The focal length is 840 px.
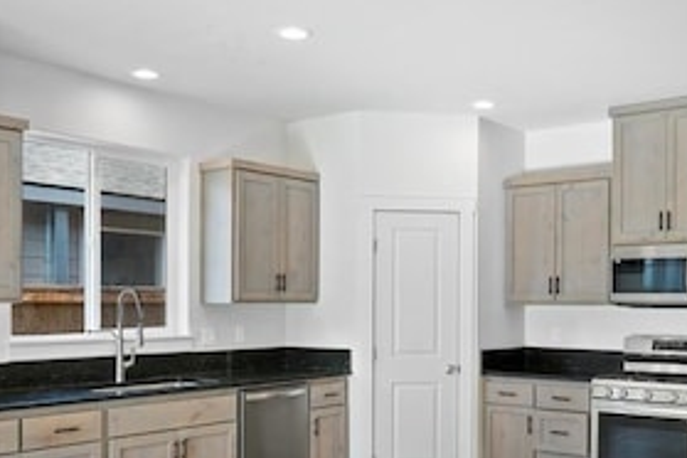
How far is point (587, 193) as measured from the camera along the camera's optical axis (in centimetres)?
596

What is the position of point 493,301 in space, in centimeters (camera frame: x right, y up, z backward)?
(115, -56, -628)

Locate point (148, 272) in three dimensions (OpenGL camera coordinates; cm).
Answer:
(-129, -30, -571)

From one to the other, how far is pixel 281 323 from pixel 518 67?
8.63 feet

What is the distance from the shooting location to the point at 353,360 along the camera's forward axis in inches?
236

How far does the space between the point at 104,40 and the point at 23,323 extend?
175 cm

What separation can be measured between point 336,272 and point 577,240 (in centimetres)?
178

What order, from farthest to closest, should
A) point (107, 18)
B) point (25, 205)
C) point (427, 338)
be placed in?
point (427, 338) → point (25, 205) → point (107, 18)

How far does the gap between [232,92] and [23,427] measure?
2525mm

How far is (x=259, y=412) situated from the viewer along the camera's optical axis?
5328 mm

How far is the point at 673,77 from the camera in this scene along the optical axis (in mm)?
5033

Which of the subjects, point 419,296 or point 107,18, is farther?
point 419,296

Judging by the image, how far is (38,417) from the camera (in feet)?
13.8

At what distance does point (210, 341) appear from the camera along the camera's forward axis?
586 cm

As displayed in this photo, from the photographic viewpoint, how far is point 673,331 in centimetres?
581

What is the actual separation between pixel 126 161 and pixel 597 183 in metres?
3.25

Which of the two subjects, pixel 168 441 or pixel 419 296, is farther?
pixel 419 296

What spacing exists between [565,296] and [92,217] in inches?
130

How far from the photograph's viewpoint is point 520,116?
244 inches

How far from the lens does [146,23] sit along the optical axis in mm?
4290

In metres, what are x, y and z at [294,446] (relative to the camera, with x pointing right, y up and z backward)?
(-0.32, -1.45, -5.52)

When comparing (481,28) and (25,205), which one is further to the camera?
(25,205)

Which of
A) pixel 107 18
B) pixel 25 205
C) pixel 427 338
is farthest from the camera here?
pixel 427 338
